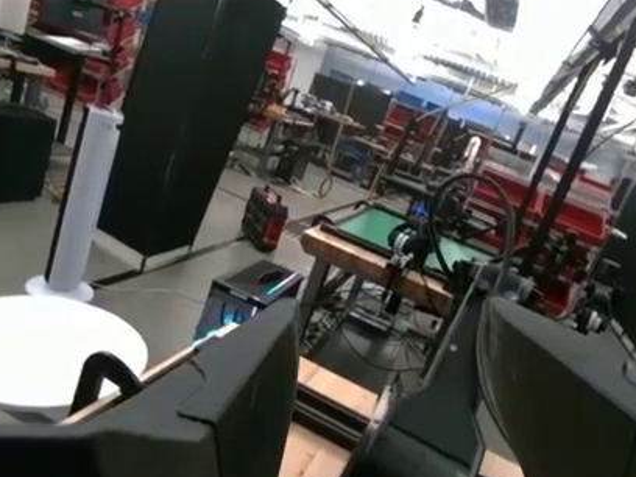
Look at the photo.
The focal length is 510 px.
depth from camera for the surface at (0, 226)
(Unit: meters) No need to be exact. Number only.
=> 3.09
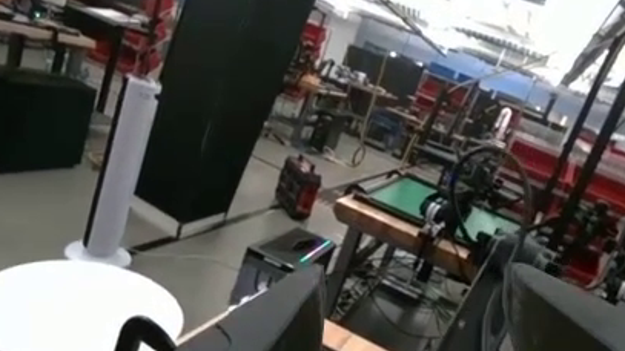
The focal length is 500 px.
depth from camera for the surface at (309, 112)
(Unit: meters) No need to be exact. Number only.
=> 6.02
